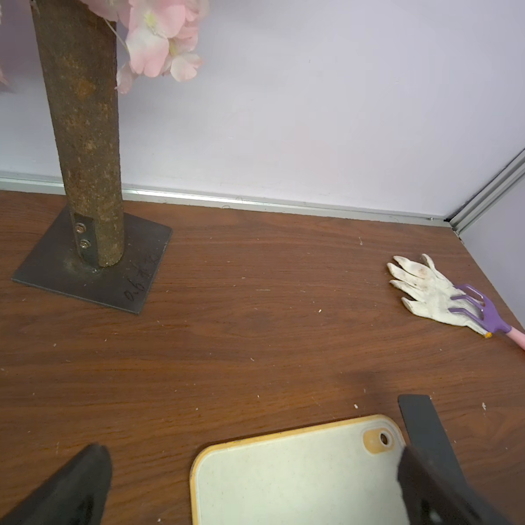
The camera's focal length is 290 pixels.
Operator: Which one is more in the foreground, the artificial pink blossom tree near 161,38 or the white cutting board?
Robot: It's the artificial pink blossom tree.
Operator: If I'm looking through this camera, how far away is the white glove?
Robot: I'd estimate 19.9 inches.
